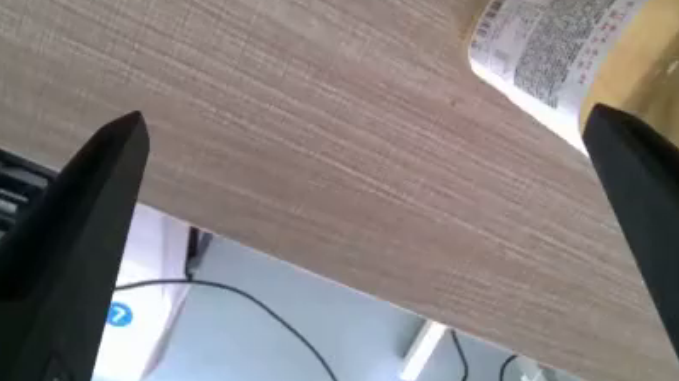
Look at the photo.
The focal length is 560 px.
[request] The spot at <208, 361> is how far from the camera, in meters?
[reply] 1.258 m
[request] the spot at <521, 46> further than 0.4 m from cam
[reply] nope
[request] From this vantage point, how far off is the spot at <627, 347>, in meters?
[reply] 0.364 m
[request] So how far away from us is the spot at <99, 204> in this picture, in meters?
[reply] 0.094 m
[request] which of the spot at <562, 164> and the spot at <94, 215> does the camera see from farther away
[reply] the spot at <562, 164>
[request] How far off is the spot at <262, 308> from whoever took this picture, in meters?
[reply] 1.216 m
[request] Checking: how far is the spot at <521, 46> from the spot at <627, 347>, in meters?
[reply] 0.246 m
